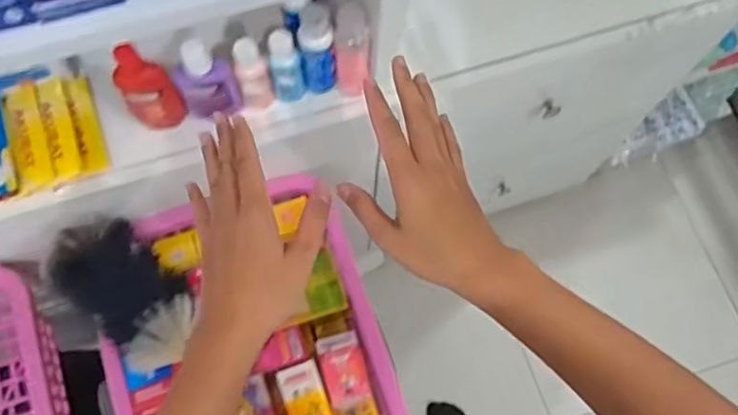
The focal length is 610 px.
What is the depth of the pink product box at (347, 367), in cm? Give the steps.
Edge pixels: (331, 336), (352, 407)
Real size ≈ 9.1 cm
Size in the image = √((352 − 331)² + (407 − 336)²) = 74 px
Distance = focal length × real size / size in the image = 610 × 9.1 / 74 = 75.0 cm
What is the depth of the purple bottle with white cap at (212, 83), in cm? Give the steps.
Edge pixels: (190, 37), (217, 116)
Real size ≈ 8.6 cm
Size in the image = √((217 − 190)² + (116 − 37)²) = 83 px
Distance = focal length × real size / size in the image = 610 × 8.6 / 83 = 63.2 cm
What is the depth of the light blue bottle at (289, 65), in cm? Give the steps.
Edge pixels: (277, 28), (292, 102)
Real size ≈ 8.2 cm
Size in the image = √((292 − 277)² + (102 − 28)²) = 76 px
Distance = focal length × real size / size in the image = 610 × 8.2 / 76 = 65.8 cm
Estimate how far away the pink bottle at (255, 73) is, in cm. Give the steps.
Edge pixels: (243, 36), (259, 110)
Real size ≈ 8.2 cm
Size in the image = √((259 − 243)² + (110 − 36)²) = 76 px
Distance = focal length × real size / size in the image = 610 × 8.2 / 76 = 65.8 cm
